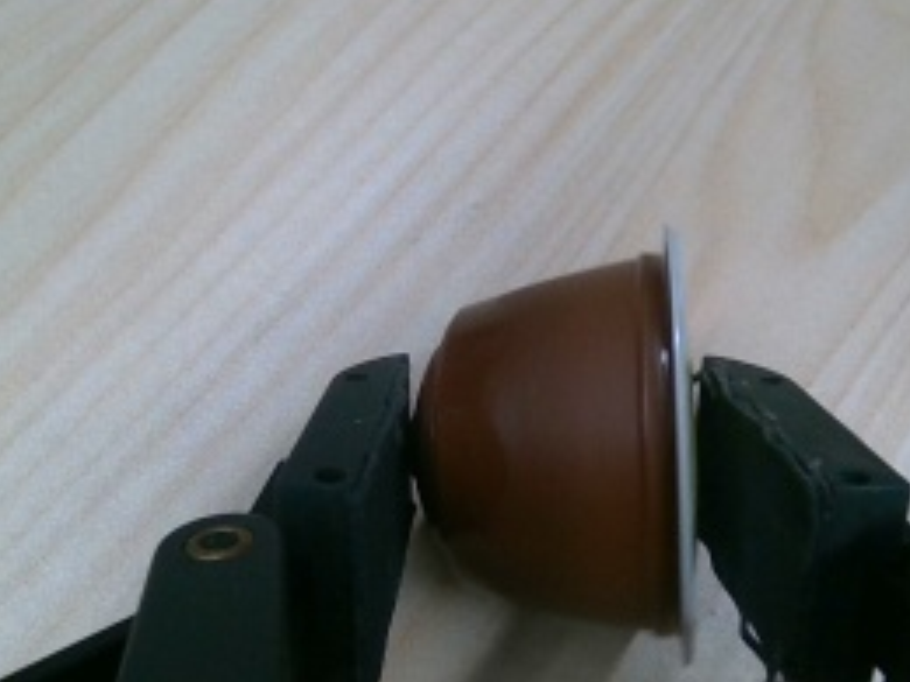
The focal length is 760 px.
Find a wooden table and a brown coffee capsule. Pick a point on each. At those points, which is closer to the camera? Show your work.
Wooden table: pixel (64, 173), depth ≈ 13.6 cm
Brown coffee capsule: pixel (544, 470), depth ≈ 8.4 cm
Depths: 8.4 < 13.6
Answer: brown coffee capsule
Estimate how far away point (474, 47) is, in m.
0.153
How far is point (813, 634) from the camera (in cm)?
7.4
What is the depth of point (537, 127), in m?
0.146
